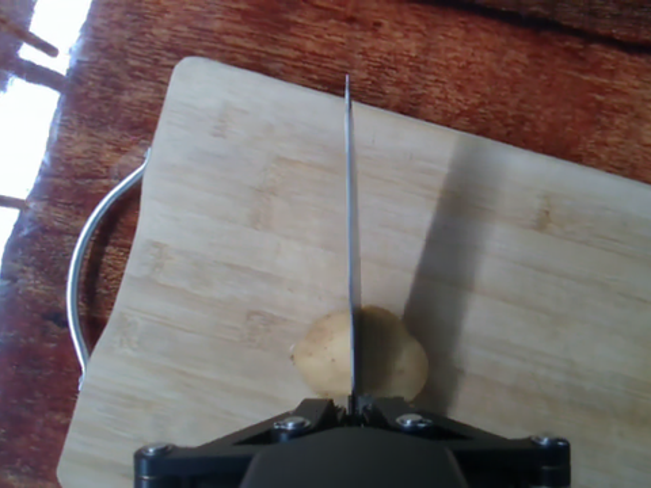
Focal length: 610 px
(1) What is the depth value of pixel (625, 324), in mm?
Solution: ~307 millimetres
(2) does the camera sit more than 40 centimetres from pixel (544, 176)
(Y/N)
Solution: N
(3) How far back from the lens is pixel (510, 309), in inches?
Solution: ~12.2 inches
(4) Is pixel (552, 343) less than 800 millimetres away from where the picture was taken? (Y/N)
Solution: Y
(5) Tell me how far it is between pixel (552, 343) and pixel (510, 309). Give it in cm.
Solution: ~2.8 centimetres
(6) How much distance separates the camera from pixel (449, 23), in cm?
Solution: ~33.0 centimetres
